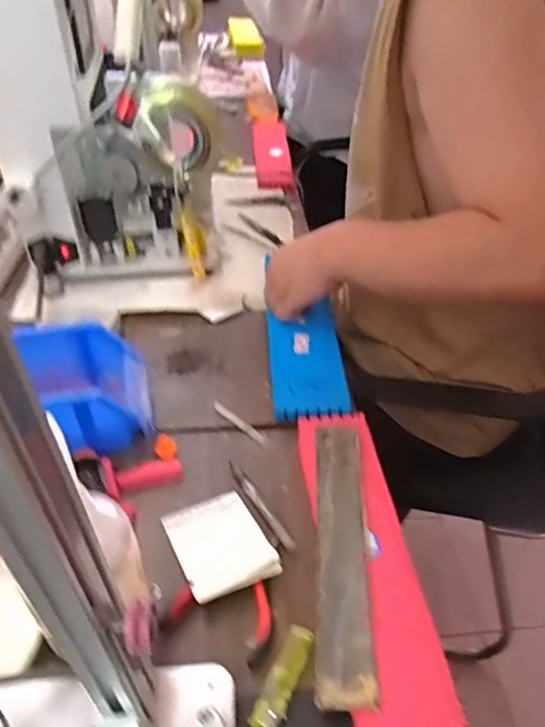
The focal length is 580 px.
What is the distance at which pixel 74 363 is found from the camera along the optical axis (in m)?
0.620

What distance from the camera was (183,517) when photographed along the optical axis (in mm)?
511

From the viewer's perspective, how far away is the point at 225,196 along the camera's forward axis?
1124 mm

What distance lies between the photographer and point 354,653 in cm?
39.2

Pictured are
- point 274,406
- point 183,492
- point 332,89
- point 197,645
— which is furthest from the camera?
point 332,89

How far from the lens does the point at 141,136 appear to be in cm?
82.7

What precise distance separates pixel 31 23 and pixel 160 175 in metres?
0.225

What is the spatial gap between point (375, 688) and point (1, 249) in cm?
74.0

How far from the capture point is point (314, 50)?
1286 mm

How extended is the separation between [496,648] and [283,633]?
847 mm

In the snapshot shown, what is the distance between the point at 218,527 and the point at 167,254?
1.523 ft

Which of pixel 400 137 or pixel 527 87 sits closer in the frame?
pixel 527 87

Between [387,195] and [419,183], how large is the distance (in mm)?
47

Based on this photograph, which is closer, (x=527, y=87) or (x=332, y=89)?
(x=527, y=87)

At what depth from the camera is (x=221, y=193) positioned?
1129mm

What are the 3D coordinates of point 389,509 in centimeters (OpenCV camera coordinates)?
(10.6, 13.2, 50.3)

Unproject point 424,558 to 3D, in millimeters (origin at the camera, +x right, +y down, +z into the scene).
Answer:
(375, 481, 1346)

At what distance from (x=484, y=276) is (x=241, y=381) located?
28.0 centimetres

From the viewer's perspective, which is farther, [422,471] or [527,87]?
[422,471]

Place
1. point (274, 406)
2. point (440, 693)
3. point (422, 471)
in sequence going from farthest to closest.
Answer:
point (422, 471), point (274, 406), point (440, 693)

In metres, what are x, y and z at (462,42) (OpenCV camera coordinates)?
(0.165, -0.268, 0.540)

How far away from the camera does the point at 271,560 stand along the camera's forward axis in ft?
1.480

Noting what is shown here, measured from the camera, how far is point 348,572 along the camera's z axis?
452mm
